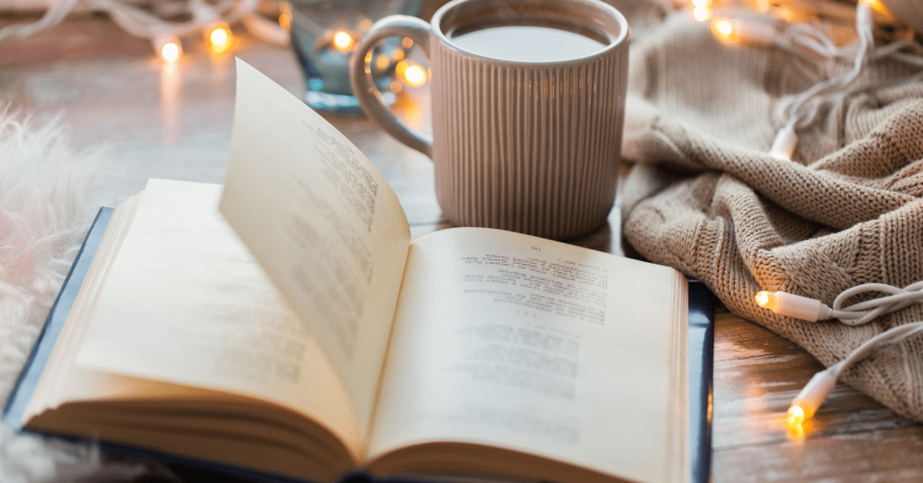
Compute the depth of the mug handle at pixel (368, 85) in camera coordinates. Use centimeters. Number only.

52.0

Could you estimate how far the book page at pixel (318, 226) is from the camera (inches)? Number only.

15.9

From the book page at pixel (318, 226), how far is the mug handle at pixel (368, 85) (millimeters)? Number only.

140

